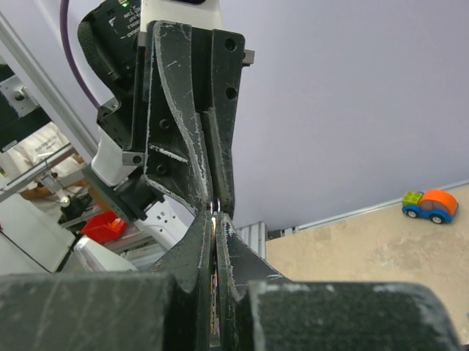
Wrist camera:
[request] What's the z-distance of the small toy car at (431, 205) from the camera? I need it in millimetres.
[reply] about 654mm
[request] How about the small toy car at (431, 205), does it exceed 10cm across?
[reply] no
